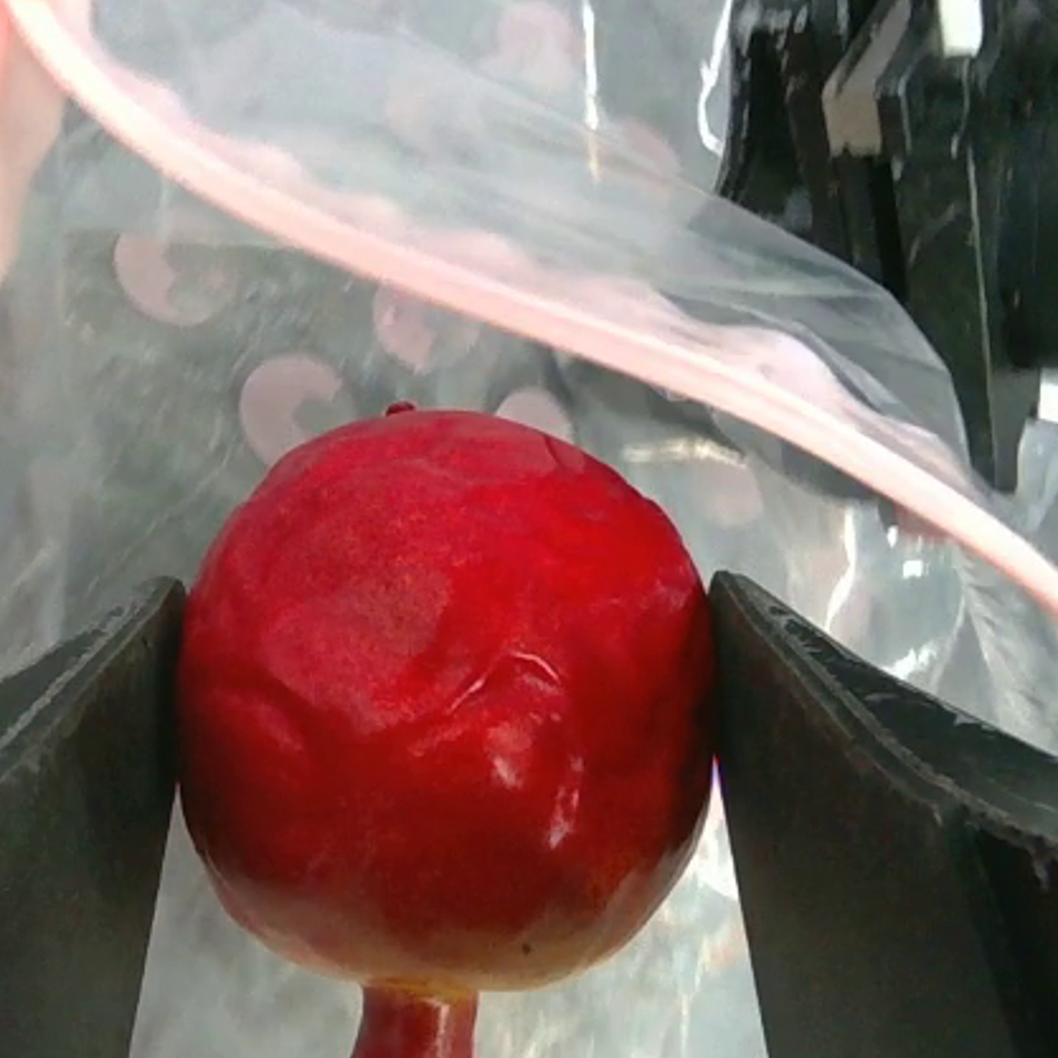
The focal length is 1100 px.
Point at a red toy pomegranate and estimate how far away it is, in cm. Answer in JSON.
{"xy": [450, 666], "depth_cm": 11.2}
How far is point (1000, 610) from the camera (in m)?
0.303
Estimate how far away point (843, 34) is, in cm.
15.0
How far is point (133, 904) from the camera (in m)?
0.118
